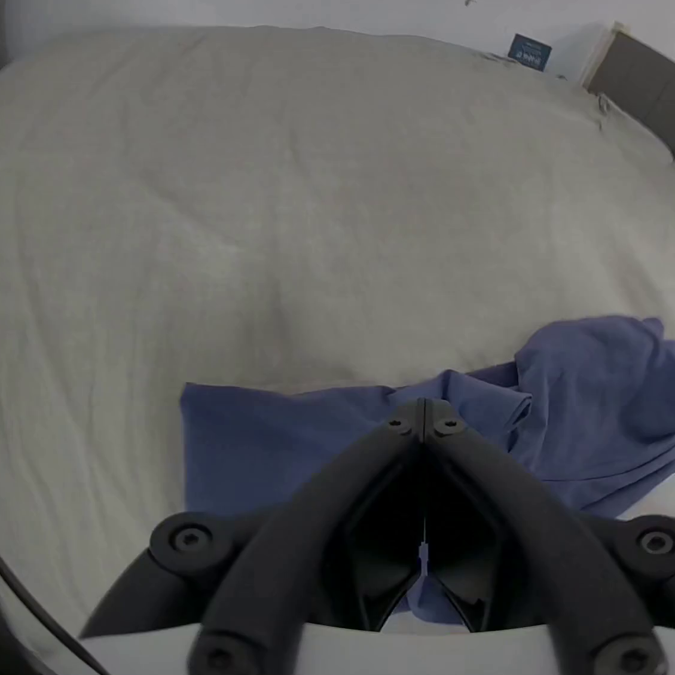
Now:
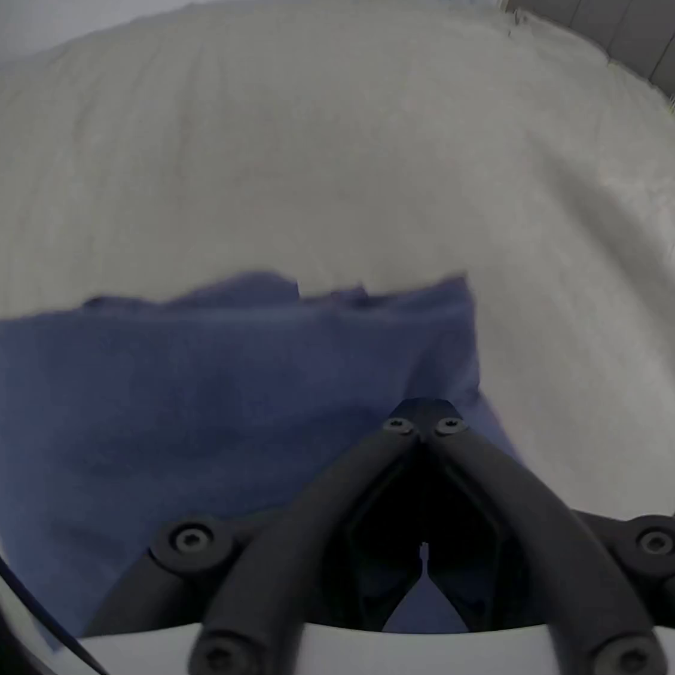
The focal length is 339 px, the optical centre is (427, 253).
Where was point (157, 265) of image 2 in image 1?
[442, 315]
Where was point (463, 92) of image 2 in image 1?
[584, 198]
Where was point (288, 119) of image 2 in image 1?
[489, 210]
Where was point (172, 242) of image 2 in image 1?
[447, 299]
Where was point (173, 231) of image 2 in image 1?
[445, 291]
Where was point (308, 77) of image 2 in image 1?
[486, 167]
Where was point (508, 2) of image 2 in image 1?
[590, 83]
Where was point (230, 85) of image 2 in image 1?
[430, 160]
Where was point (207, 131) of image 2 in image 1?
[435, 207]
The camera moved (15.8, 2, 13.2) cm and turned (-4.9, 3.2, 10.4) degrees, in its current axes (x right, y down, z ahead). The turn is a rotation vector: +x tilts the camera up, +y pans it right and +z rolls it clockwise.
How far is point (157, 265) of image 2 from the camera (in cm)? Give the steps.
Match in image 1: (442, 315)
Lens distortion: too large to triangulate
Depth ≈ 15.4 cm
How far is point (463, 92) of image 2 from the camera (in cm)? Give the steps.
Match in image 1: (584, 198)
Lens distortion: too large to triangulate
Depth ≈ 37.7 cm
